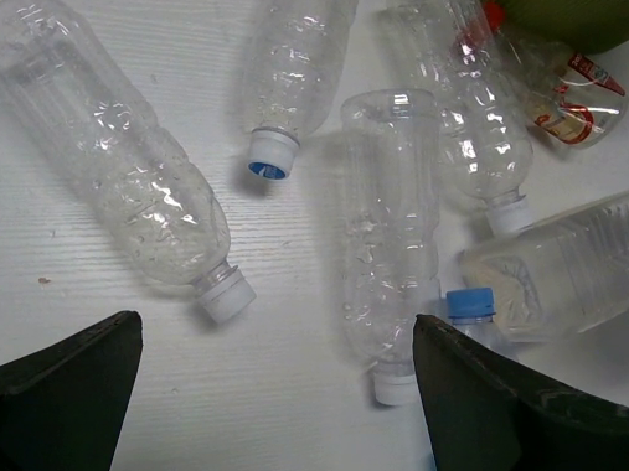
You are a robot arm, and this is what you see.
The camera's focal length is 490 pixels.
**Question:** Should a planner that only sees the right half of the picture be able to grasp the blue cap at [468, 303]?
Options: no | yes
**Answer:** yes

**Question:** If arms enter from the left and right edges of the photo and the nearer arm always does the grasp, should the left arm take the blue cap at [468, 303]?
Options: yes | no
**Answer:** no

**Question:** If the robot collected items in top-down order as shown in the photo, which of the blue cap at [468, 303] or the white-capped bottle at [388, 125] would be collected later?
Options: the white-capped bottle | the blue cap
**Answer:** the blue cap

